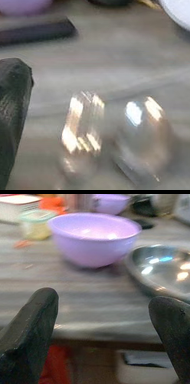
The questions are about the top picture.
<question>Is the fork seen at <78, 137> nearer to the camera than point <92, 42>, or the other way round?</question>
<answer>the fork seen at <78, 137></answer>
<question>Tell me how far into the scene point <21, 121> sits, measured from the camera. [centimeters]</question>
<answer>9.2 cm</answer>
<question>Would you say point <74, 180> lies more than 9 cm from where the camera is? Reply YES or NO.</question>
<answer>YES</answer>
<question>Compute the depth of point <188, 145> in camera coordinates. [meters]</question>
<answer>0.241 m</answer>
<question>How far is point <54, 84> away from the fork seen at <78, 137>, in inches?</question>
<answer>3.9 in</answer>
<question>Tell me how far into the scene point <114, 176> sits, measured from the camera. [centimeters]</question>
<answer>21.7 cm</answer>
